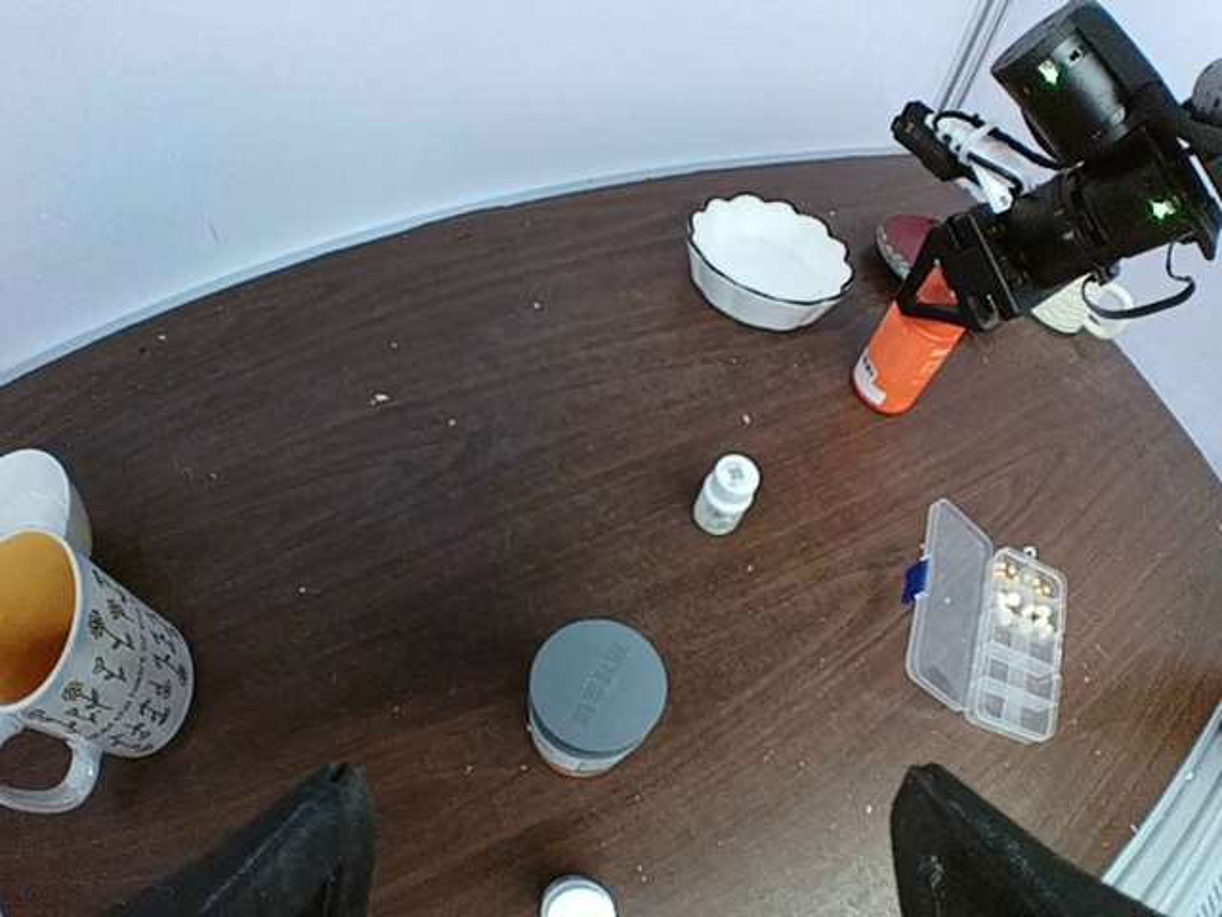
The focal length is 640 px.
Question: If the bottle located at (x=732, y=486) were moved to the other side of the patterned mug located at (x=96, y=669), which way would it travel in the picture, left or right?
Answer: left

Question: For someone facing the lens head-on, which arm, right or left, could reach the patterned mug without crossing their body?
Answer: right

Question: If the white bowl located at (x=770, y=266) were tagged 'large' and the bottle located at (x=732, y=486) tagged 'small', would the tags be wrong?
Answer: no

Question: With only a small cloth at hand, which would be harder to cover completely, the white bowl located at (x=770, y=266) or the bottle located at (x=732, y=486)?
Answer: the white bowl

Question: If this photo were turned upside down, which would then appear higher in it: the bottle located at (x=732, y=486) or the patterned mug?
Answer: the patterned mug

